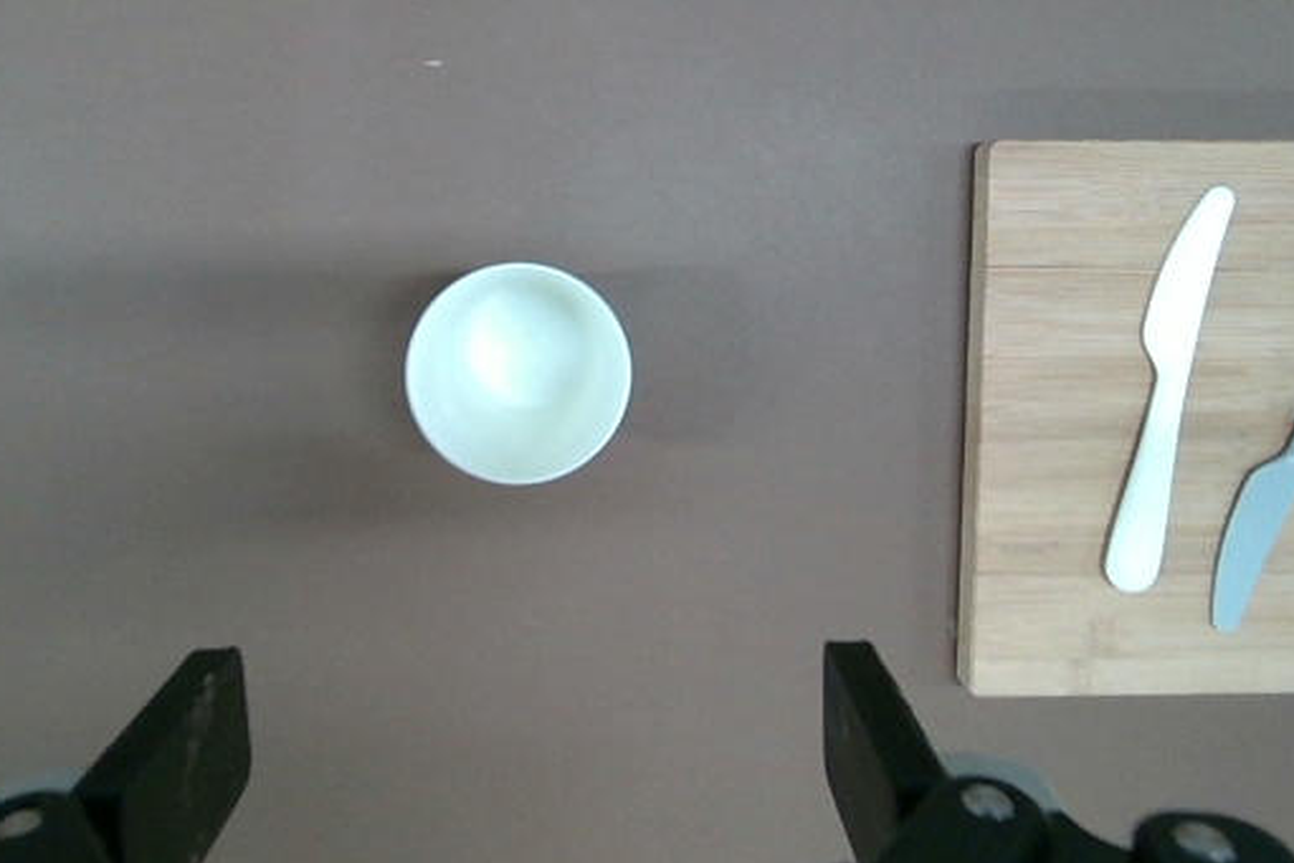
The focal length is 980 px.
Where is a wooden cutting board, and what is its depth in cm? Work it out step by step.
Location: (1080, 218)
Endpoints: (1181, 142), (1181, 692)
Span in pixels = 692 − 142 = 550 px
True span ≈ 23.6 cm
Depth = focal length × true span / span in pixels = 980 × 23.6 / 550 = 42.1 cm
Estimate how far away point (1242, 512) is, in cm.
41.3
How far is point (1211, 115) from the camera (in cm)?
41.6
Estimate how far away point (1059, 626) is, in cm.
41.7
